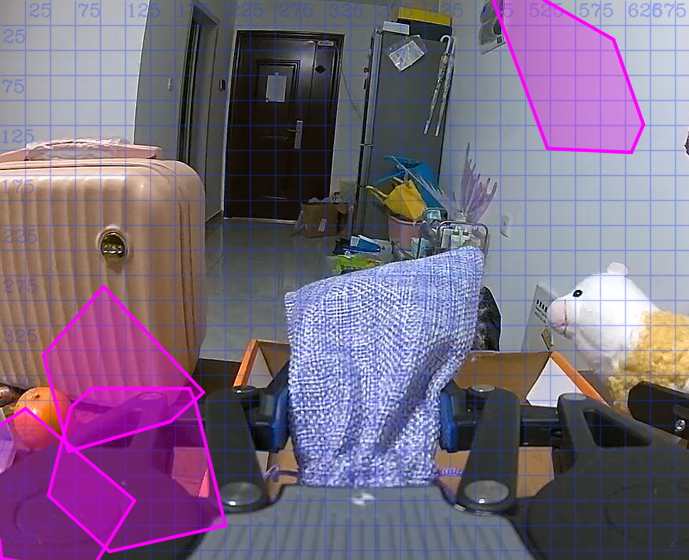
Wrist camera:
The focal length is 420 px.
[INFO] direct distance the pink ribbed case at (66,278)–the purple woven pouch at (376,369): 32 centimetres
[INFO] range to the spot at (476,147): 214 centimetres
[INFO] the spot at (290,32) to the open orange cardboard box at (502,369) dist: 457 centimetres
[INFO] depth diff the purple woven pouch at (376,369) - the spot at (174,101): -272 centimetres
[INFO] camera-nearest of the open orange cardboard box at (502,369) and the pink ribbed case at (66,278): The pink ribbed case
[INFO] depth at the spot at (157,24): 218 centimetres
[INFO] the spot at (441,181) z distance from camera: 279 centimetres
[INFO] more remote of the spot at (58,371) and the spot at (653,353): The spot at (58,371)
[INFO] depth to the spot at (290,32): 399 centimetres
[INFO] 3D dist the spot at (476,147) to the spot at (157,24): 215 centimetres
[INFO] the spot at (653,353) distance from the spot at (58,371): 47 centimetres
